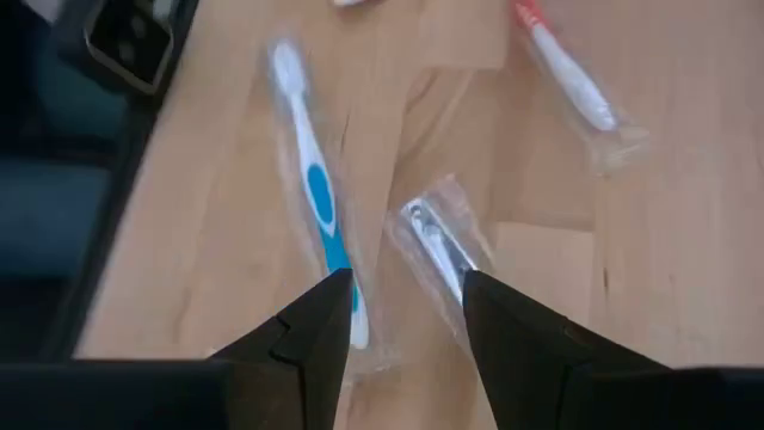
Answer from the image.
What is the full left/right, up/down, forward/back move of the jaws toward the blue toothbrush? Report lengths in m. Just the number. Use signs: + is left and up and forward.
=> (+0.056, +0.053, +0.114)
